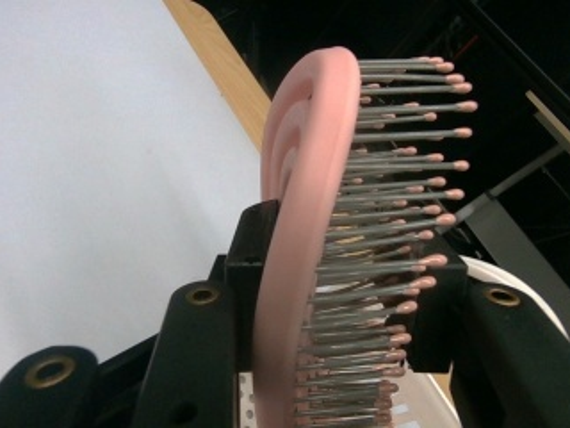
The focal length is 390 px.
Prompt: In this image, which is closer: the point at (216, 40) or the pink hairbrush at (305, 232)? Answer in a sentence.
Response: It looks like the pink hairbrush at (305, 232) is nearer.

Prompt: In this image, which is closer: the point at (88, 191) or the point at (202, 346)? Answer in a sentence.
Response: It looks like the point at (202, 346) is nearer.

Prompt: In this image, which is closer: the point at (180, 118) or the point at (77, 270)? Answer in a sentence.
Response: It looks like the point at (77, 270) is nearer.

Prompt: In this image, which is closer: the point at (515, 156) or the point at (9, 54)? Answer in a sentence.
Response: It looks like the point at (9, 54) is nearer.

